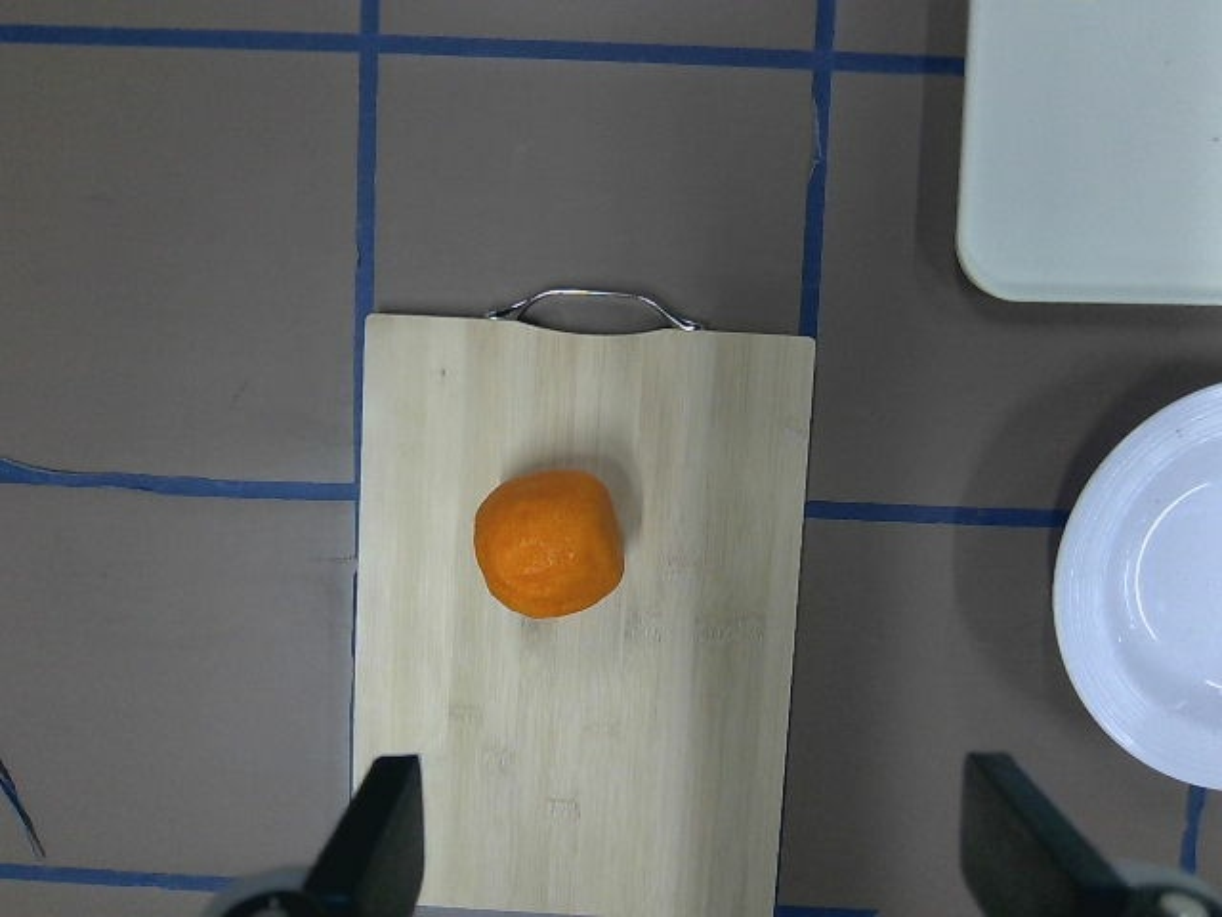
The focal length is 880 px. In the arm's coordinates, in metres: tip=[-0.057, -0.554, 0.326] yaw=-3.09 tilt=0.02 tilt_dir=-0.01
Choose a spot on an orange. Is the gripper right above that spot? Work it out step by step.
Orange: at (548, 549)
Where the gripper would land: (651, 504)
Error right in the picture ≈ -0.051 m
Error up in the picture ≈ -0.011 m
Picture right, in the arm's axes = (cos(yaw), sin(yaw)) = (cos(-3.09), sin(-3.09)) = (-0.999, -0.052)
Picture up, in the arm's axes = (-sin(yaw), cos(yaw)) = (0.052, -0.999)
Move = error right × picture right + error up × picture up = -0.051 × (-0.999, -0.052) + (-0.011) × (0.052, -0.999) = (0.050, 0.014) m
Target = tip + move = (-0.057, -0.554) + (0.050, 0.014) = (-0.007, -0.540) m
Length of the move = √(0.050² + 0.014²) = 0.052 m
Lined up (within 0.02 m)? 0.052 ≥ 0.02, so no
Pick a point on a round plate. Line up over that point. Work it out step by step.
Round plate: at (1138, 558)
Where the gripper would land: (651, 504)
Error right in the picture ≈ 0.268 m
Error up in the picture ≈ -0.032 m
Picture right, in the arm's axes = (cos(yaw), sin(yaw)) = (cos(-3.09), sin(-3.09)) = (-0.999, -0.052)
Picture up, in the arm's axes = (-sin(yaw), cos(yaw)) = (0.052, -0.999)
Move = error right × picture right + error up × picture up = 0.268 × (-0.999, -0.052) + (-0.032) × (0.052, -0.999) = (-0.269, 0.018) m
Target = tip + move = (-0.057, -0.554) + (-0.269, 0.018) = (-0.326, -0.536) m
Length of the move = √((-0.269)² + 0.018²) = 0.270 m
Lined up already (within 0.02 m)? 0.270 ≥ 0.02, so no
